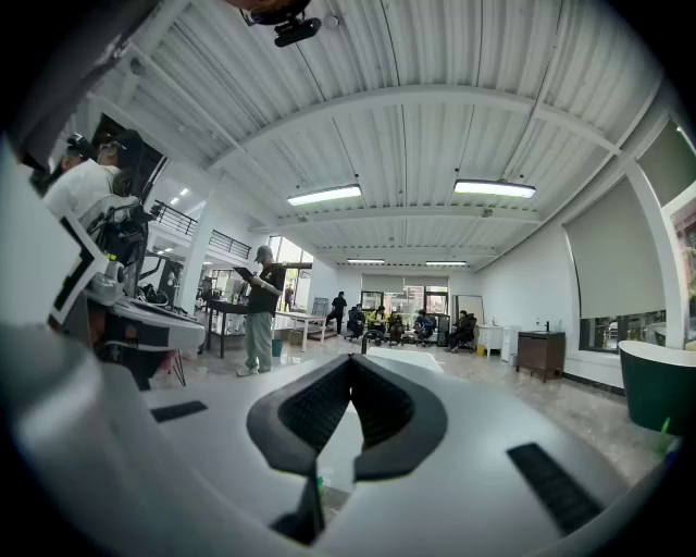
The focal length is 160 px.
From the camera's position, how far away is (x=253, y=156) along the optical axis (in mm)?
1978

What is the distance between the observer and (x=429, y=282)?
5573mm

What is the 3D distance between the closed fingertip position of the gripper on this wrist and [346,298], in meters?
6.164

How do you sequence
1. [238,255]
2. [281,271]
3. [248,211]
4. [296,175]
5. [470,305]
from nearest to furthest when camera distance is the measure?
[281,271] → [296,175] → [248,211] → [470,305] → [238,255]

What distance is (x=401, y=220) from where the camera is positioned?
3.441m

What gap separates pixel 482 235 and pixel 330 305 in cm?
550.5

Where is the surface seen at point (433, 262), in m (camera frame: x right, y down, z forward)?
(2.603, -0.384, 4.715)

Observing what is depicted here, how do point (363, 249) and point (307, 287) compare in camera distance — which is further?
point (307, 287)

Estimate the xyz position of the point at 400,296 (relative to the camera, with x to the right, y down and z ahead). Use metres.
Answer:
(1.864, 0.763, 5.702)

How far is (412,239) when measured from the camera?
14.038 feet

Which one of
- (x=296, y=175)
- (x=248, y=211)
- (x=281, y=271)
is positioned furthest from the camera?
(x=248, y=211)

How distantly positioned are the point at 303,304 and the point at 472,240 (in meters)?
6.091

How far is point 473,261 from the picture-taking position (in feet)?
15.826

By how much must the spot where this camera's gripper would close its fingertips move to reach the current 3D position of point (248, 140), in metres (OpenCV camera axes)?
(-1.293, -1.797, 1.468)

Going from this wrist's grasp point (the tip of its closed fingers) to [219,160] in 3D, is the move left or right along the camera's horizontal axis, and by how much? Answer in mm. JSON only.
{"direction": "left", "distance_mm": 1984}

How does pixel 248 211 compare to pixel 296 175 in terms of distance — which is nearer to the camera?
pixel 296 175

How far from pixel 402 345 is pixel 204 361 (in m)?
5.281

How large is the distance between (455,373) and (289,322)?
485.5 centimetres

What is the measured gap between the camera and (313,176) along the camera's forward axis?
2.441 metres

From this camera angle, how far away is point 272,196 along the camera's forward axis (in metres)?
3.012

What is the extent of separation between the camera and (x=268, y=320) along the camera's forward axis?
74.78 inches

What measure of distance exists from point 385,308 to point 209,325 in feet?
16.831

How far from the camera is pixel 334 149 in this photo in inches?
74.87

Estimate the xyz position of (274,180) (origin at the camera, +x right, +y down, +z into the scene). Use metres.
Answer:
(-1.315, -1.691, 2.533)

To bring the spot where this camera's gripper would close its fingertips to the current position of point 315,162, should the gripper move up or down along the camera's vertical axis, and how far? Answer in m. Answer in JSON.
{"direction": "up", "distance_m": 1.739}

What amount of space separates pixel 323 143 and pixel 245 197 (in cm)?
204.4
